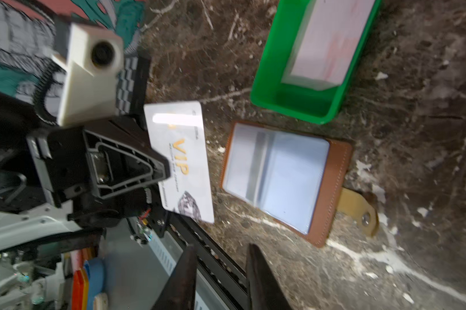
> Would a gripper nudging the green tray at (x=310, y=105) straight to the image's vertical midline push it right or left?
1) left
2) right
1) left
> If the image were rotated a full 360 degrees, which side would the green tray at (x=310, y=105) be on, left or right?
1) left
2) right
2) right
